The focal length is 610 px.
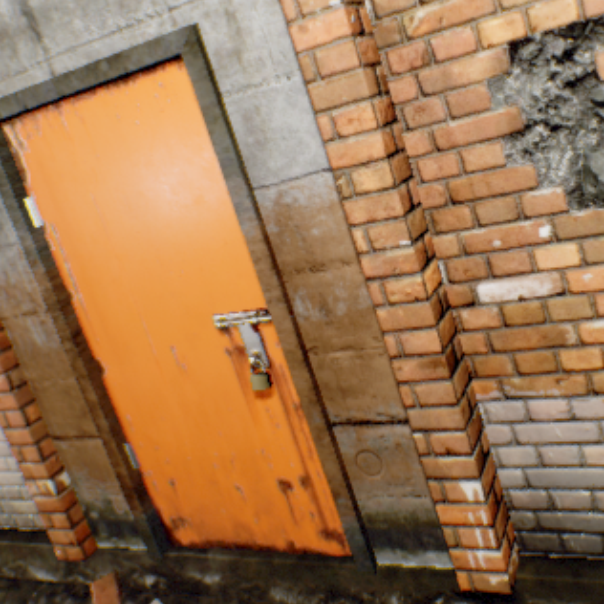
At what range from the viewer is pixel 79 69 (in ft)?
7.82

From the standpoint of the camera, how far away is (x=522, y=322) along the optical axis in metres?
2.01

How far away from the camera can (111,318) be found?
2.94 m

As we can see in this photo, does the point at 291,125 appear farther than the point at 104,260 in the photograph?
No

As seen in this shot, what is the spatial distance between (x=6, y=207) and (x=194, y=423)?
1.24m

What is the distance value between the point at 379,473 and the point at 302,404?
398 millimetres

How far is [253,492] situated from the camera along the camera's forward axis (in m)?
2.94

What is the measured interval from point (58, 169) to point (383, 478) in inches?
72.1

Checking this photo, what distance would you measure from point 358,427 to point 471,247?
0.86m

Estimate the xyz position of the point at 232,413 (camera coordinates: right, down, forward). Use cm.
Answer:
(-26, 45, 280)

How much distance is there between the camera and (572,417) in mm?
2062

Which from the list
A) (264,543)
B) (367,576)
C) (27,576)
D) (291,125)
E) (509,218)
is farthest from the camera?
(27,576)

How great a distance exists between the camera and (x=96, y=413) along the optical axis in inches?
125

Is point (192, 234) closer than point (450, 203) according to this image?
No

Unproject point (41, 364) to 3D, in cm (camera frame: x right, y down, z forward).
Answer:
(-119, 25, 328)

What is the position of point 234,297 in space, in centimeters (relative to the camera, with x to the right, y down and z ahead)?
(-25, -4, 253)

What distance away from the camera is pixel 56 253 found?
9.68 ft

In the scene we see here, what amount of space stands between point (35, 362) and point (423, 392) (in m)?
2.02

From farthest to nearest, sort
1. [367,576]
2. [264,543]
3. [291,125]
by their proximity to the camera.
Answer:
[264,543] > [367,576] > [291,125]

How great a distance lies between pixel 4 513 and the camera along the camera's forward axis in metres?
4.17

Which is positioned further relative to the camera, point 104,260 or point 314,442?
point 104,260

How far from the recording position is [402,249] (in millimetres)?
1942

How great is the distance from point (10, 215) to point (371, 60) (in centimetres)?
184
